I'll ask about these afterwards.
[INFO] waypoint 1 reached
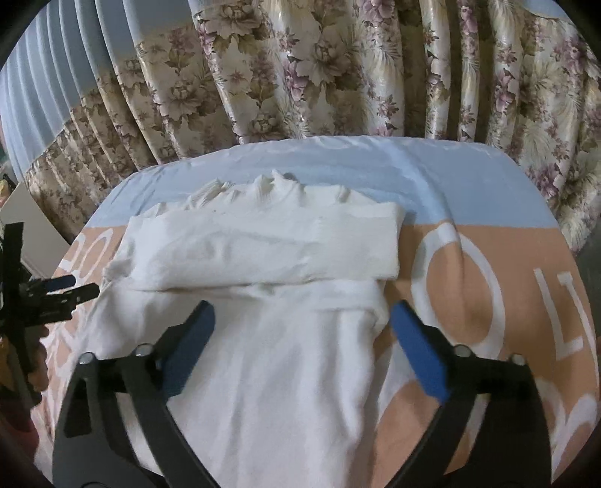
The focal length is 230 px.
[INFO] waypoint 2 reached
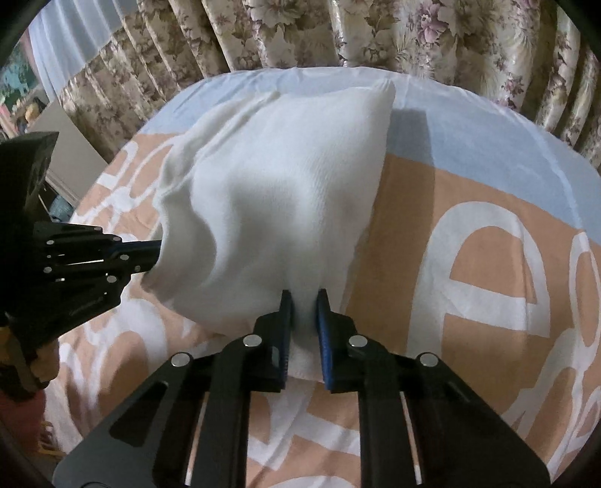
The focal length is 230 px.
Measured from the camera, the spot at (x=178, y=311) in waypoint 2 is 148mm away.
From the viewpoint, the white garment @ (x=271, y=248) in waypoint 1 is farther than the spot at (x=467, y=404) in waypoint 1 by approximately 194mm.
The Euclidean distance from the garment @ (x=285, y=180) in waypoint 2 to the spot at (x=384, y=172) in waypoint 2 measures 114mm.
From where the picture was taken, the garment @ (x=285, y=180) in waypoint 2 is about 140mm away.
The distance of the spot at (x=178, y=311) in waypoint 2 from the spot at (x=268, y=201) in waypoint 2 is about 103mm.
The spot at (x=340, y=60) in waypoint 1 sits 466mm from the camera.
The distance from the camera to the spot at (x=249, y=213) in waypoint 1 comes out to 299mm.
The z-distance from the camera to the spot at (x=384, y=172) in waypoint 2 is 205mm.
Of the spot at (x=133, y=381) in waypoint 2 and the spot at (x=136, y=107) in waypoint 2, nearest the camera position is the spot at (x=133, y=381) in waypoint 2.
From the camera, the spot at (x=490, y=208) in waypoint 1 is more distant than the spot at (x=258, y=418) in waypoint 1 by 93mm.
